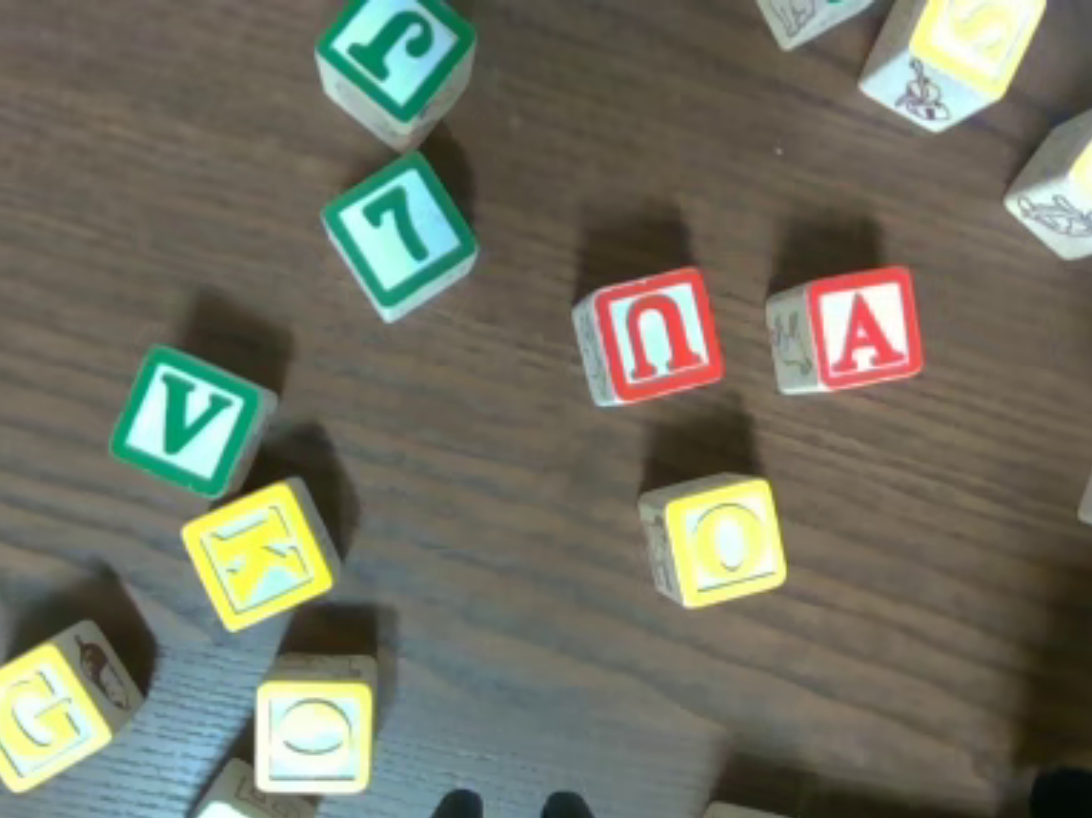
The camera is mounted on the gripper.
If my eyes are on the yellow-topped end cube near [50, 705] and I'm where the camera is, should I glance left or right to spot the yellow cube near [258, 544]? -> Right
To shrink the gap between the yellow cube near [258, 544] and the yellow-topped end cube near [50, 705], which way in the picture should the yellow cube near [258, 544] be slid, right or left? -> Left
If the photo were read like a map with north at the top, which of the yellow-topped end cube near [50, 705] or the yellow cube near [258, 544] would be further south? -> The yellow-topped end cube
Want the green cube near [190, 427] closer to the image centre? Push it from which side, left or right? -> Left
Sweeping upward from the bottom border of the picture, would the yellow cube near [258, 544] be reached after the yellow-topped end cube near [50, 705]? -> Yes
